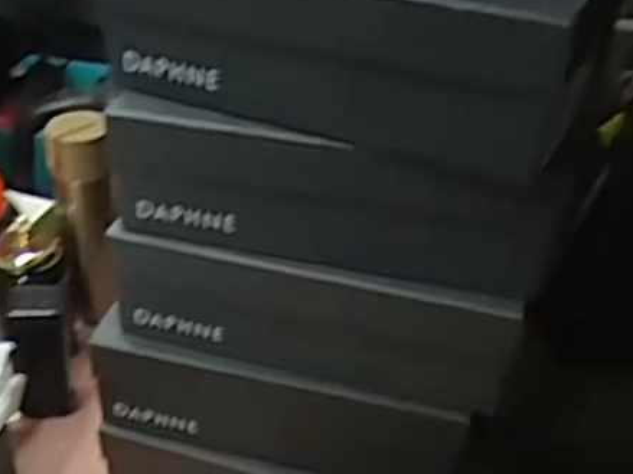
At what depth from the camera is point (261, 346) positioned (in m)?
0.642

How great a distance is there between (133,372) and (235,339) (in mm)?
92

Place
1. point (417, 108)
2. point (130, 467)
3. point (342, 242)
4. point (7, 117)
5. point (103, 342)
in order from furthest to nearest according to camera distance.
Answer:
point (7, 117), point (130, 467), point (103, 342), point (342, 242), point (417, 108)

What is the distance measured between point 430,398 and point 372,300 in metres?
0.091

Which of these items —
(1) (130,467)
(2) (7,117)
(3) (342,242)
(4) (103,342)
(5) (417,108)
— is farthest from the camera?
(2) (7,117)

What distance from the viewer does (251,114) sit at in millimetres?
563

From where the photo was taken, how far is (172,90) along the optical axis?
580mm

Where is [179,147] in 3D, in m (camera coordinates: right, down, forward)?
(-0.090, -0.059, 0.576)

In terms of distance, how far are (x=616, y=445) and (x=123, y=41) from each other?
0.789 meters

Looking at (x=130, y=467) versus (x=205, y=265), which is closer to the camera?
(x=205, y=265)

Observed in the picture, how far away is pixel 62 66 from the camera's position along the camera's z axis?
1.114 meters

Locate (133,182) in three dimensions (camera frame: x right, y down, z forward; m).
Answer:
(-0.126, -0.038, 0.598)

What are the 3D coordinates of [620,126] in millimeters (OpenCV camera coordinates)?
(290, -105, 894)

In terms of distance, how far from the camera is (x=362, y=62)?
0.505 metres

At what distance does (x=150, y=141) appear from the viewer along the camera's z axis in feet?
1.890

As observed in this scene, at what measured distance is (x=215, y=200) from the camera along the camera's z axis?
0.587m

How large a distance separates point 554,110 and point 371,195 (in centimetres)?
11.4

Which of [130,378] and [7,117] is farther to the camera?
[7,117]

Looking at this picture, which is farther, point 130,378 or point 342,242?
point 130,378

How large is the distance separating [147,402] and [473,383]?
0.259 meters

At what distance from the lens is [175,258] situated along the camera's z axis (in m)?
0.621

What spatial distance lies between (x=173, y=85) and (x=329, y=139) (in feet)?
0.364

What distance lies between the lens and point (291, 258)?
606mm
